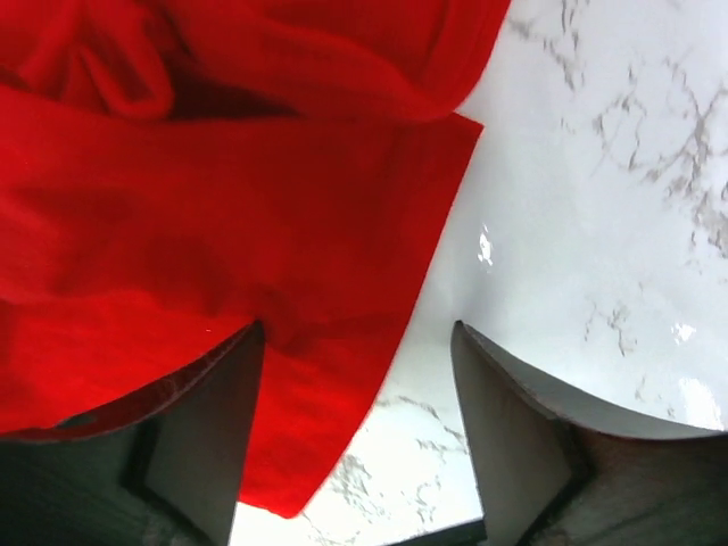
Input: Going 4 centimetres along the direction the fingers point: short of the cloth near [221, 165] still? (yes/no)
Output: no
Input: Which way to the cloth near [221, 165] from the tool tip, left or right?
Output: left
